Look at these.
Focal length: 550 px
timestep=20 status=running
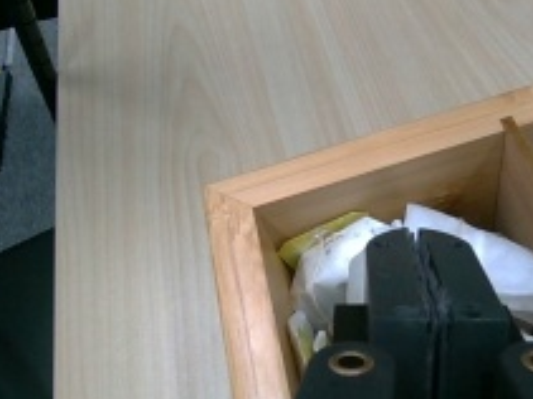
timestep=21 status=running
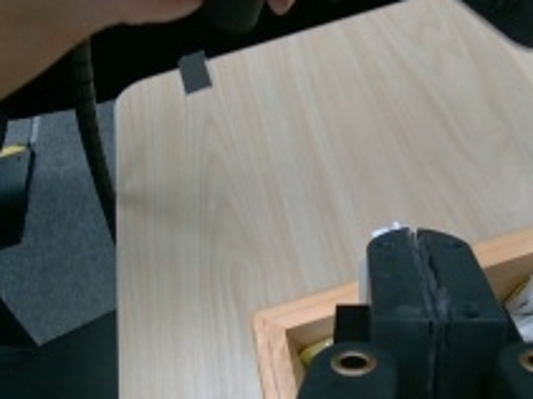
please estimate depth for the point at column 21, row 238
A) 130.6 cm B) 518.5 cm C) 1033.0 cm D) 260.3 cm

A) 130.6 cm

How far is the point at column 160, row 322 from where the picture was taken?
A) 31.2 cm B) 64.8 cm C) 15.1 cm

A) 31.2 cm

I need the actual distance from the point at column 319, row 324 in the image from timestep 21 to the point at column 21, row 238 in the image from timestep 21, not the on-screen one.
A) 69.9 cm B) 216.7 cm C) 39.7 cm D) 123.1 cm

D) 123.1 cm

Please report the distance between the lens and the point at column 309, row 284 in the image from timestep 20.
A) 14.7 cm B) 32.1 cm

A) 14.7 cm

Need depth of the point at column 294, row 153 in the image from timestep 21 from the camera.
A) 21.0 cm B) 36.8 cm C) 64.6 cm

B) 36.8 cm

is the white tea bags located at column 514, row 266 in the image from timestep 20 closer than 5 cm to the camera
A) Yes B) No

B) No

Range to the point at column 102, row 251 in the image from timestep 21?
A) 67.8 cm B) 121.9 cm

B) 121.9 cm

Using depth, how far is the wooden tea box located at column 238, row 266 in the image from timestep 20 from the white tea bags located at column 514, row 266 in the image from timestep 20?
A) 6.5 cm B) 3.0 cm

A) 6.5 cm

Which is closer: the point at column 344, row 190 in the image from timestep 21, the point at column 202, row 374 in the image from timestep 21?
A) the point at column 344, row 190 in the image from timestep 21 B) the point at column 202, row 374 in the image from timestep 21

B) the point at column 202, row 374 in the image from timestep 21

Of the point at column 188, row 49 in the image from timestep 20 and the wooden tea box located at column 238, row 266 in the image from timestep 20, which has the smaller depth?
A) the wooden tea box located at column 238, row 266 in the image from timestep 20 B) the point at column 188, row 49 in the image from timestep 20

A) the wooden tea box located at column 238, row 266 in the image from timestep 20

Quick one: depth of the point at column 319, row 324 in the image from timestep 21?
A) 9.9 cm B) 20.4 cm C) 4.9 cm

B) 20.4 cm

